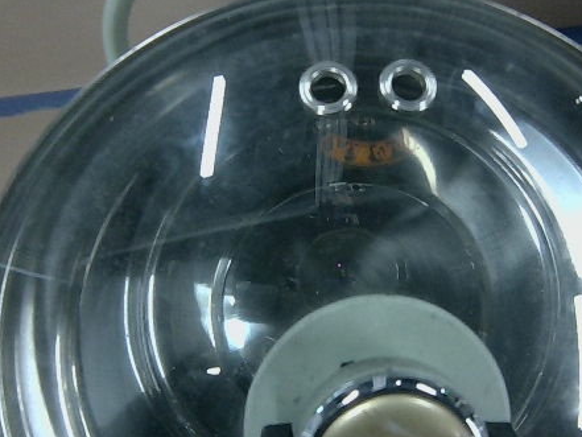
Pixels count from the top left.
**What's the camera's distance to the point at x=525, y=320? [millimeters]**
230

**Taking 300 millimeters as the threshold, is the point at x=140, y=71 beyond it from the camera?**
no

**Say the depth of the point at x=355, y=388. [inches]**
5.7

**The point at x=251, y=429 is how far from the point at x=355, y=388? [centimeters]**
3.9

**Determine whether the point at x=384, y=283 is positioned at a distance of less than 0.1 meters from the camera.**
no

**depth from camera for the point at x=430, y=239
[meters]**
0.245

